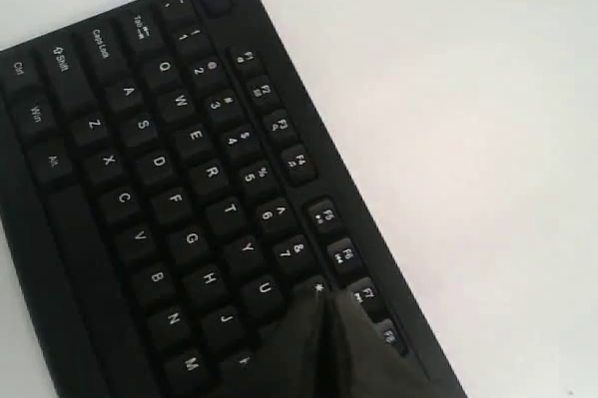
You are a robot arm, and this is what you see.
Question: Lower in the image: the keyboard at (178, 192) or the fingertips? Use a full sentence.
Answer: The fingertips are lower in the image.

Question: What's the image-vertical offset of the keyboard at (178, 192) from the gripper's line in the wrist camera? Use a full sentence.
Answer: According to the wrist camera, the keyboard sits relative to the claw's center line at 1.0 cm up.

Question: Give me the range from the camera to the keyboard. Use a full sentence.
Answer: The range from the camera to the keyboard is 20.8 cm.

